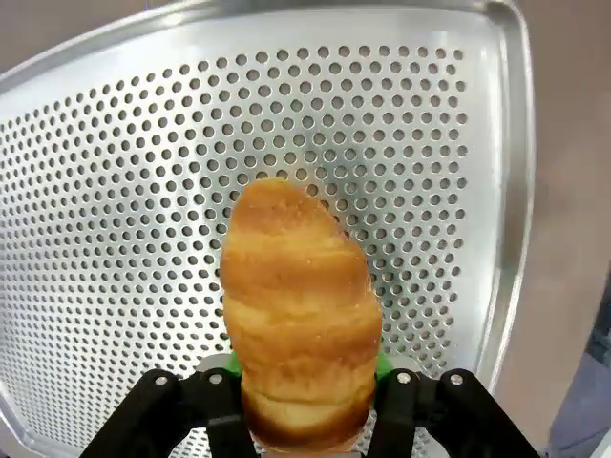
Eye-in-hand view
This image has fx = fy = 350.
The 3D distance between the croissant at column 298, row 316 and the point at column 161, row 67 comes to 11.5 centimeters.
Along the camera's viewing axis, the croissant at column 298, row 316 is 9.4 centimeters out.
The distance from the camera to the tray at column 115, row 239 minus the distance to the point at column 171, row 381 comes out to 5.8 centimeters.
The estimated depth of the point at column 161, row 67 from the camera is 12.5 centimeters.
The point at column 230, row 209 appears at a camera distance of 14.8 centimeters.
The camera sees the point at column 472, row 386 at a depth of 9.3 centimeters.
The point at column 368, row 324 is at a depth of 9.8 centimeters.
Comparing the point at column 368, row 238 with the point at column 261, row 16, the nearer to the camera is the point at column 261, row 16.
